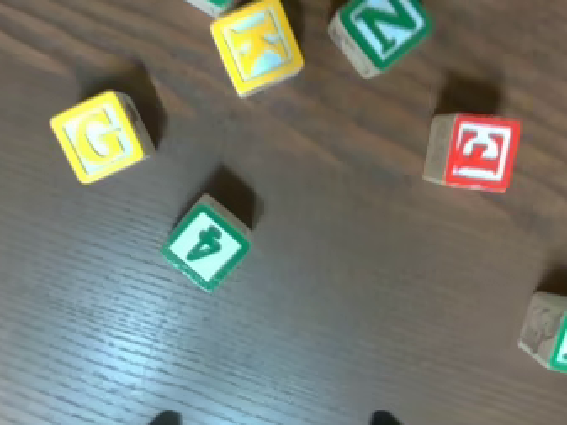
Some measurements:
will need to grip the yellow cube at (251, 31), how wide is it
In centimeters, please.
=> 3.0 cm
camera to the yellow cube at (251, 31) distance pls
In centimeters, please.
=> That's 21.9 cm.
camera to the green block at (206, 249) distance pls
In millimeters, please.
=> Estimated at 237 mm.
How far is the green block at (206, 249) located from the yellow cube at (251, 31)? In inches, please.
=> Approximately 3.6 in.
